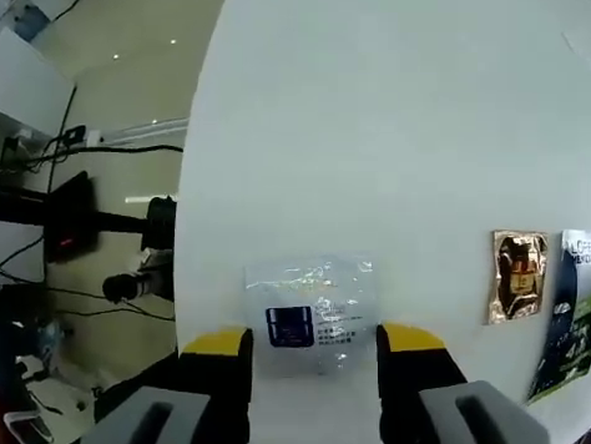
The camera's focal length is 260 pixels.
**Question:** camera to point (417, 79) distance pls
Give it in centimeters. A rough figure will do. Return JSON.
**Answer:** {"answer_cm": 15}

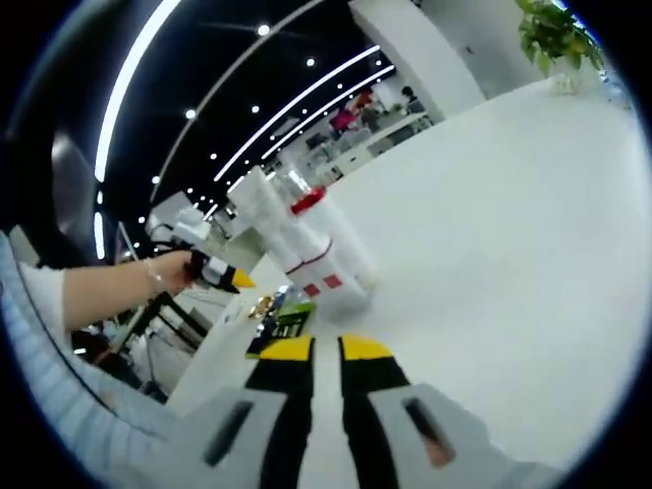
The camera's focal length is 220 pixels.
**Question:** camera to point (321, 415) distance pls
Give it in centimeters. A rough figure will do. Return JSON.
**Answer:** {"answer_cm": 14}

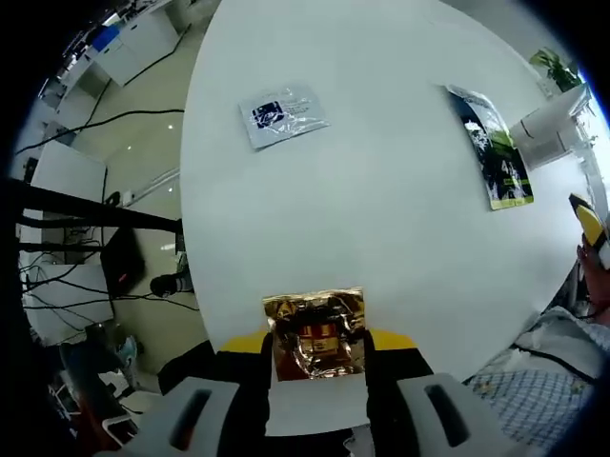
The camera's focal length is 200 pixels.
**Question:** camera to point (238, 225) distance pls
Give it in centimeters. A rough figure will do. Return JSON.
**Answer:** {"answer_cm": 13}

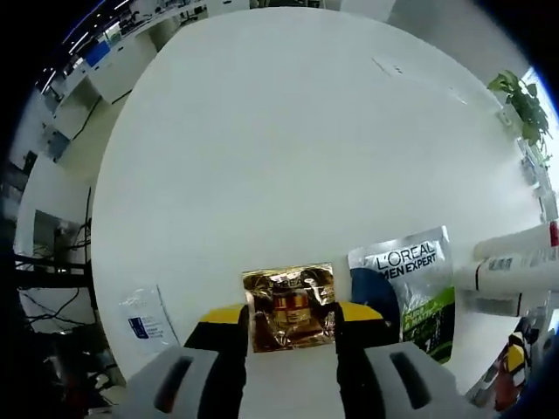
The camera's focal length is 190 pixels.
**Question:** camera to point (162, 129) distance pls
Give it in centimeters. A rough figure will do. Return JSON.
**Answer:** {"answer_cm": 15}

